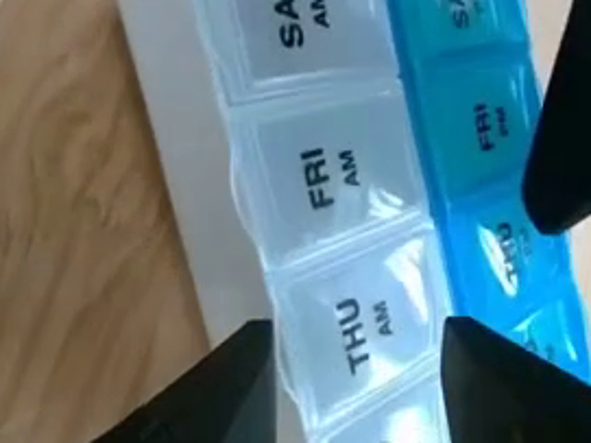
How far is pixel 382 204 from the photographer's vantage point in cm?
12.4

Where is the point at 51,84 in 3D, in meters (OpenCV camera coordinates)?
(-0.041, -0.023, 0.120)

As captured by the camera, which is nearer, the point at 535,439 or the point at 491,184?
the point at 535,439

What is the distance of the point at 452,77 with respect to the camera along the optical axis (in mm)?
134

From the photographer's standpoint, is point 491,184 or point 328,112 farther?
point 491,184

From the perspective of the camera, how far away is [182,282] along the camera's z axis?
134 millimetres

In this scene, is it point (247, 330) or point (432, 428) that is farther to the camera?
point (432, 428)

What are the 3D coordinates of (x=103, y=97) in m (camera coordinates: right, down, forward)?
(-0.034, -0.022, 0.126)

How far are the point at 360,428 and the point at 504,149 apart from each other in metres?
0.06

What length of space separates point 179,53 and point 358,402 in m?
0.07

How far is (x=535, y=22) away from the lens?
0.730ft

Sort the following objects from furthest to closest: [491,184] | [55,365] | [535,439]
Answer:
[491,184], [55,365], [535,439]

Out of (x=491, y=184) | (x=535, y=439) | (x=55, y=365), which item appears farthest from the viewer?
(x=491, y=184)

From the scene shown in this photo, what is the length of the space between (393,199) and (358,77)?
0.02 metres

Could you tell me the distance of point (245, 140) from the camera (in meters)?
0.11

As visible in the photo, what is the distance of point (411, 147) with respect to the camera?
128 mm

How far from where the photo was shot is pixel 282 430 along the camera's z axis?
116mm

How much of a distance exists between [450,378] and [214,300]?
4.5 cm

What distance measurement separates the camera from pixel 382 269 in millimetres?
123

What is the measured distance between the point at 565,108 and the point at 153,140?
0.07 metres

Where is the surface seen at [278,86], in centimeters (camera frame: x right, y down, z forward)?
(-0.3, -2.2, 11.3)

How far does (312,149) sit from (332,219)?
0.039 feet

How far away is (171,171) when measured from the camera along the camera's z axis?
124 millimetres
